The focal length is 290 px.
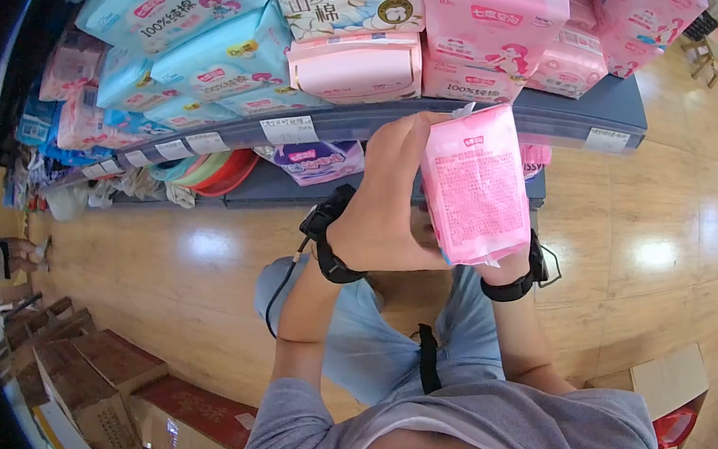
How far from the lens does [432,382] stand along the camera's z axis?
425 millimetres

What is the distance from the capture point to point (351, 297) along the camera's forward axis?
1.638ft

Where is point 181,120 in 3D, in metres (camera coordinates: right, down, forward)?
(-0.230, -0.125, 0.297)

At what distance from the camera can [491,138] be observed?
0.546 ft

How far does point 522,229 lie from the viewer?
0.18 m

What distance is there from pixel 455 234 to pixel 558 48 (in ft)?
0.67

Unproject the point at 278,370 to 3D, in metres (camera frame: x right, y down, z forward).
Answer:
(-0.111, 0.186, 0.332)

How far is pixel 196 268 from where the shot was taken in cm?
99.5

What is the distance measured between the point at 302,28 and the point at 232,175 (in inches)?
24.88

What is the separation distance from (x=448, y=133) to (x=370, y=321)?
39.9 cm

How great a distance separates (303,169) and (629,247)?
1.02 m

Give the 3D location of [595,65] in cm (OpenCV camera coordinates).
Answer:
(21.6, -15.5, 17.4)

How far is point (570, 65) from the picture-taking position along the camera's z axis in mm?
186

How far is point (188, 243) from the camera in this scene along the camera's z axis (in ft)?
3.37

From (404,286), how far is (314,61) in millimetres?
720

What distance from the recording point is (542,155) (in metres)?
0.47

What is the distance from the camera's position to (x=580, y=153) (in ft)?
2.25

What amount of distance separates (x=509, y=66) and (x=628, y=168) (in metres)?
0.94
